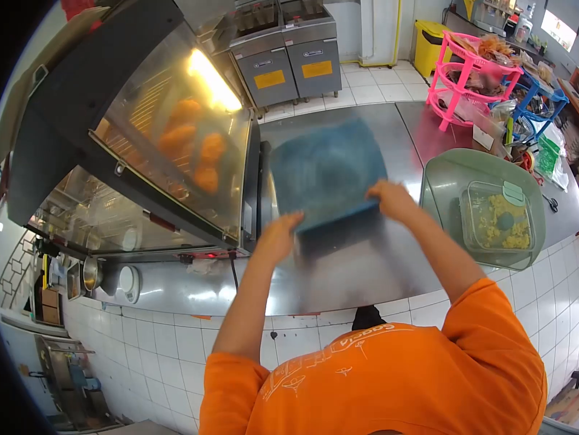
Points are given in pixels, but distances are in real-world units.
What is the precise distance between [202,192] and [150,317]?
6.379ft

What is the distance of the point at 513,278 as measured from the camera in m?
0.932

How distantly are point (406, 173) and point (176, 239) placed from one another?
85.1 cm

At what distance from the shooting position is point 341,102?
6.301ft

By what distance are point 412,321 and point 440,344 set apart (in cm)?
118.4

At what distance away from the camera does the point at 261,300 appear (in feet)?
1.243

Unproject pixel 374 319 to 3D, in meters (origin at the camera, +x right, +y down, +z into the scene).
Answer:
(0.457, 0.574, 1.082)

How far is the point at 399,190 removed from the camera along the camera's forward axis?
41.8 cm

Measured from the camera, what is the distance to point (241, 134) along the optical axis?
2.053ft

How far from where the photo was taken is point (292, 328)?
131.6 centimetres

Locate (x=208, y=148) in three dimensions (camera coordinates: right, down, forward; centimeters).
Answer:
(-21.3, -17.4, 52.7)

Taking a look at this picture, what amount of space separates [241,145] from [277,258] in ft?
1.191

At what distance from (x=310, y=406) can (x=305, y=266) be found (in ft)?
1.787

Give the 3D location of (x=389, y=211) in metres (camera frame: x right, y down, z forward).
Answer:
(0.203, -0.012, 0.422)

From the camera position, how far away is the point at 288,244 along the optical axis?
460mm

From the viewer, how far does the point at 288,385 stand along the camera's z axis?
21.5 cm

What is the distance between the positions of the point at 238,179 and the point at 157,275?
4.086ft

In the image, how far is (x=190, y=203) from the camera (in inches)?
15.91
